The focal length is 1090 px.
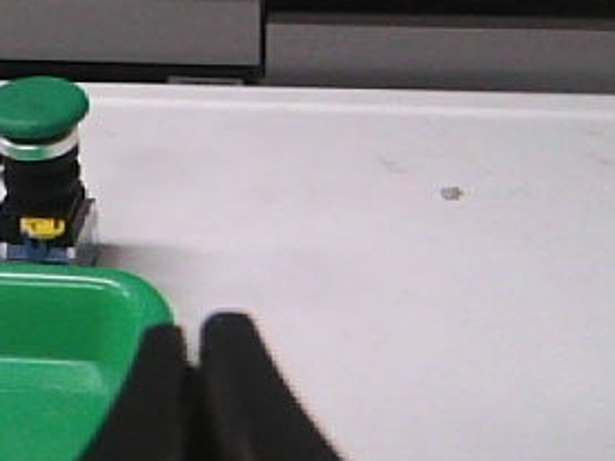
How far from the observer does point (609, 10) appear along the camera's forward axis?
531 mm

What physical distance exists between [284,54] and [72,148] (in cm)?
19.4

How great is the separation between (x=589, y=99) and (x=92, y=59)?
246 millimetres

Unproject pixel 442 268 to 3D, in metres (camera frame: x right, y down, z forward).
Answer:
(0.051, 0.014, 0.431)

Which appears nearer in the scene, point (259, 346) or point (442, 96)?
point (259, 346)

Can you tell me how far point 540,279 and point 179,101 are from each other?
0.20m

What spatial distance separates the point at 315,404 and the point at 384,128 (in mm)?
184

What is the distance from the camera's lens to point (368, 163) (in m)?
0.49

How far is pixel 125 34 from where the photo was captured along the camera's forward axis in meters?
0.54

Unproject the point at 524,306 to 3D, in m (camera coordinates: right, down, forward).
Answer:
(0.078, 0.026, 0.415)

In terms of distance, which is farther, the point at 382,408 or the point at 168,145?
the point at 168,145

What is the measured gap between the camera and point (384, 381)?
37.9cm

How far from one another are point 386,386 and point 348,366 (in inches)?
0.58

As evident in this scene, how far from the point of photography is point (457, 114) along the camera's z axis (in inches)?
20.81

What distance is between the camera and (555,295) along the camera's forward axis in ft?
1.38

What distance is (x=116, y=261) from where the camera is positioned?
427mm

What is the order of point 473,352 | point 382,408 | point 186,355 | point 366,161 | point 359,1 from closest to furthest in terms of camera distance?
point 186,355, point 382,408, point 473,352, point 366,161, point 359,1

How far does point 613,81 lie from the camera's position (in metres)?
0.55

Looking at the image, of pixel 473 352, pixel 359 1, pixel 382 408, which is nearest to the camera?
pixel 382 408

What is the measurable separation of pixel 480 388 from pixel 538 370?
2.2 centimetres

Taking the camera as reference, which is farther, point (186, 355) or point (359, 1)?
point (359, 1)

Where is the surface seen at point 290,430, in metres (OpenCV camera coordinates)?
(-0.001, 0.016, 0.091)

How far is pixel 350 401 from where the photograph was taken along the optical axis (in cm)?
37.1
